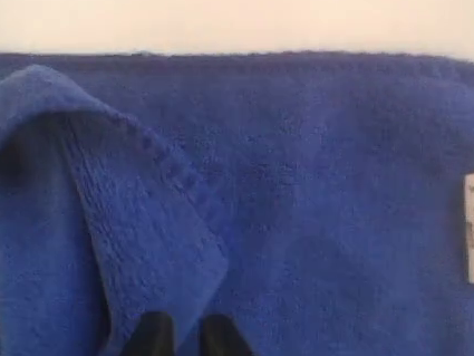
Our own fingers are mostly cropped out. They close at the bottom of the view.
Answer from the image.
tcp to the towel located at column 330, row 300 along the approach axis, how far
20 millimeters

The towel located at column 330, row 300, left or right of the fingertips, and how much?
Right by 38 millimeters

